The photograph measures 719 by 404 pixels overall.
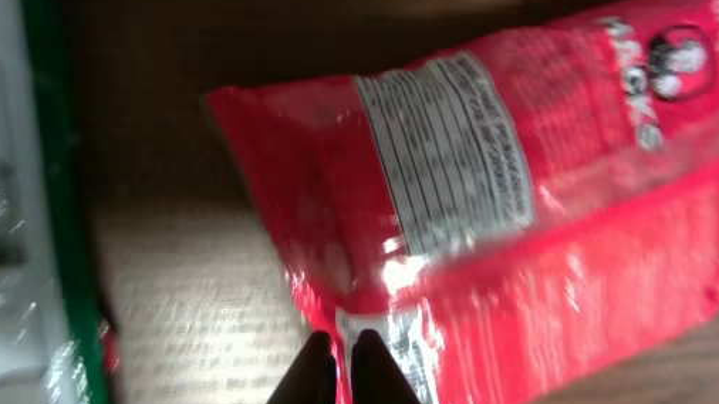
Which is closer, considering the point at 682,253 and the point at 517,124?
the point at 517,124

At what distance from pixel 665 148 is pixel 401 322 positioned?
78mm

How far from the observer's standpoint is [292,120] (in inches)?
3.86

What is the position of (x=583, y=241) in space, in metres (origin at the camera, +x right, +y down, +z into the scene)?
(0.054, 0.009, 0.114)

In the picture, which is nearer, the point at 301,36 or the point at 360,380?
the point at 360,380

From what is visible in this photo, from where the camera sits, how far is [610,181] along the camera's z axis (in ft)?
0.368

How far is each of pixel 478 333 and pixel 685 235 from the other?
62mm

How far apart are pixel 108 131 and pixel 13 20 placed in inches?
1.22

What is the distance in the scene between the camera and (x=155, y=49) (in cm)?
10.3

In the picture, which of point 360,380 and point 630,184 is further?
point 630,184

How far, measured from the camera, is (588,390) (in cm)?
18.2

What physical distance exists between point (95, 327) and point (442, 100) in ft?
0.298

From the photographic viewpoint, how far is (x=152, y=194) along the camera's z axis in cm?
11.1

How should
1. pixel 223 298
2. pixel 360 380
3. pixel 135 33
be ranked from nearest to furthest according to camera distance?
1. pixel 360 380
2. pixel 135 33
3. pixel 223 298

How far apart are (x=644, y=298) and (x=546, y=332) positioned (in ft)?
0.099

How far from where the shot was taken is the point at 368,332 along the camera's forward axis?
0.306 feet

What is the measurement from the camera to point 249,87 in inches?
4.42

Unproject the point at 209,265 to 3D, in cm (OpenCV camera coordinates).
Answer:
(-4.0, 1.7, 12.1)

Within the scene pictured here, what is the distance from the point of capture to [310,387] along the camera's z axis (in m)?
0.069

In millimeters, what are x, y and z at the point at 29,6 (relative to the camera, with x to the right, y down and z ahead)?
(-60, -35, 79)

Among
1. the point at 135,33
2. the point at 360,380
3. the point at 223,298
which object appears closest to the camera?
the point at 360,380

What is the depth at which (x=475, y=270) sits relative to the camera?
108 millimetres

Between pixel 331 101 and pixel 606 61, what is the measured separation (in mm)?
66
